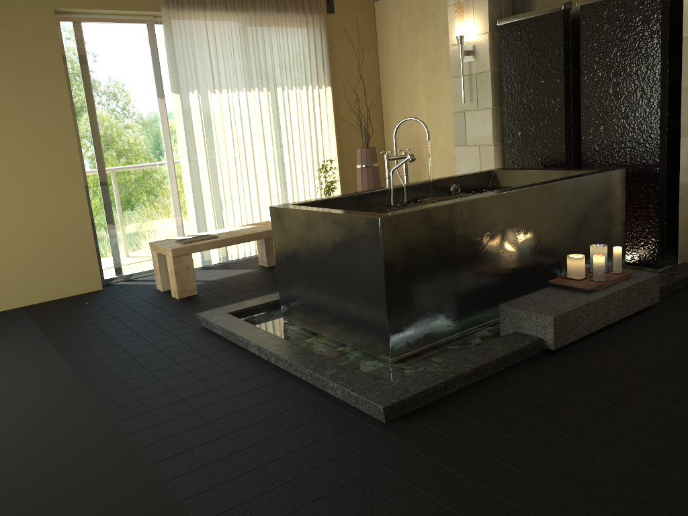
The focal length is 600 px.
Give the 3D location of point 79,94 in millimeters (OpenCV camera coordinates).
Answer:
(-2242, -1310, 5052)

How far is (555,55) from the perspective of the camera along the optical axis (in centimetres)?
454

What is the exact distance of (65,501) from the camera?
81.0 inches

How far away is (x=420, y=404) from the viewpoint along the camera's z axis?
2.50m

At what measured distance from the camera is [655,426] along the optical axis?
2.19 metres

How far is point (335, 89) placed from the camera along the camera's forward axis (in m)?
6.36

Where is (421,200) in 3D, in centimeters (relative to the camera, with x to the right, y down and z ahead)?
(54, -33, 411)

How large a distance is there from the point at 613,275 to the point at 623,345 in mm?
505

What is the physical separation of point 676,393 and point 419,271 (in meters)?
1.21

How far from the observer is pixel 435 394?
2.54m

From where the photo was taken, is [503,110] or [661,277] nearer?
[661,277]

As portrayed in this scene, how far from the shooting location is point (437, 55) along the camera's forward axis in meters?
5.93

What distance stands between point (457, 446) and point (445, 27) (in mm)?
4644

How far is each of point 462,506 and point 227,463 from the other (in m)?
0.87

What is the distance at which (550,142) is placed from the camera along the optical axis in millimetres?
4723

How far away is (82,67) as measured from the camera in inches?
199

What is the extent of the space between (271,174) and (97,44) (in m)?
1.92

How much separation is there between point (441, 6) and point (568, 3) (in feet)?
5.30

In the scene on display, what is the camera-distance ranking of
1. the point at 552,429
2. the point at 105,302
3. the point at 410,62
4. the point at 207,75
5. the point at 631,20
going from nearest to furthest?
the point at 552,429 → the point at 631,20 → the point at 105,302 → the point at 207,75 → the point at 410,62

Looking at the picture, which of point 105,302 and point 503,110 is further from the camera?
point 503,110

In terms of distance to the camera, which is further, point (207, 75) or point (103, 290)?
point (207, 75)

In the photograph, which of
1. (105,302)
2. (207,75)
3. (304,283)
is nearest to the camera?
(304,283)

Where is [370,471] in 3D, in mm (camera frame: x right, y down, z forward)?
(92, 772, 2063)
